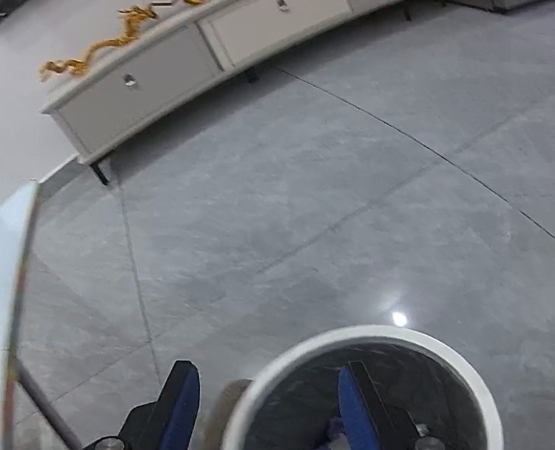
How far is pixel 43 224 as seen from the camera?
5.005ft

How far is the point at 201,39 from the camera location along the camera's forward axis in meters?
1.352

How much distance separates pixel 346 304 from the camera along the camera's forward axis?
0.717m

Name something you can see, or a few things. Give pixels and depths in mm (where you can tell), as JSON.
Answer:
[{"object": "slipper", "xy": [224, 403]}, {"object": "low white cabinet", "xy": [249, 35], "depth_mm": 1420}]

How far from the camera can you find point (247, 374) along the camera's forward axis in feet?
2.243

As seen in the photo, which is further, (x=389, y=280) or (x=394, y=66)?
(x=394, y=66)

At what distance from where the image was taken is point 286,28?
1454mm

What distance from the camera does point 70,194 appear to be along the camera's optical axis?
1599mm

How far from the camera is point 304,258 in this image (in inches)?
32.91

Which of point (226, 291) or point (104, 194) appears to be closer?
point (226, 291)

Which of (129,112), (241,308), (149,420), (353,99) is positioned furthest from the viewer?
(129,112)

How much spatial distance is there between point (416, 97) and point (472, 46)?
45.2 centimetres

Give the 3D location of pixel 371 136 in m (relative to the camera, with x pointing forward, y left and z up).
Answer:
(1.065, -0.258, 0.249)

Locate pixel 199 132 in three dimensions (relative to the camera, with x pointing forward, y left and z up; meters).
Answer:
(1.470, 0.291, 0.354)

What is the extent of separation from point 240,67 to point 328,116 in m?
0.483

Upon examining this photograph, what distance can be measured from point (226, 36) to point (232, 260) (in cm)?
94.0

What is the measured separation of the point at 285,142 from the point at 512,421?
0.961 metres

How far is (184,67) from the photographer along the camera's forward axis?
1.385m
